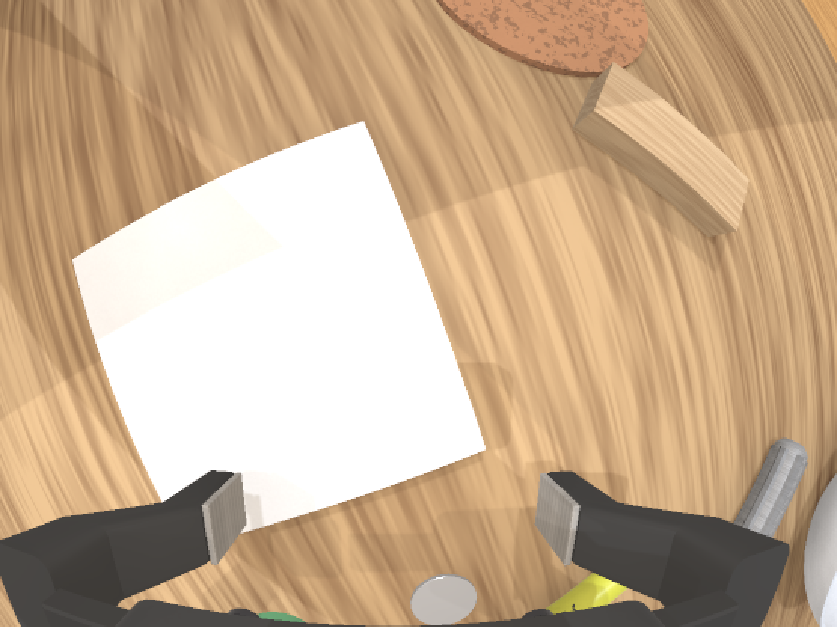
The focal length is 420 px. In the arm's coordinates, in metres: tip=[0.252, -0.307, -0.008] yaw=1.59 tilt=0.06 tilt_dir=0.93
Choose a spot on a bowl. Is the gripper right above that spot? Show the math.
Bowl: pixel (833, 520)
Going straight down, the gripper lands at: (388, 483)
Gap right in the image ≈ 0.221 m
Gap up in the image ≈ -0.043 m
Image right, in the arm's axes = (cos(yaw), sin(yaw)) = (cos(1.59), sin(1.59)) = (-0.019, 1.000)
Image up, in the arm's axes = (-sin(yaw), cos(yaw)) = (-1.000, -0.019)
Move = gap right × image right + gap up × image up = 0.221 × (-0.019, 1.000) + (-0.043) × (-1.000, -0.019) = (0.039, 0.222) m
New position = tip + move = (0.252, -0.307) + (0.039, 0.222) = (0.291, -0.085) m
Distance to move = √(0.039² + 0.222²) = 0.225 m
Lined up (within 0.02 m)? 0.225 ≥ 0.02, so no
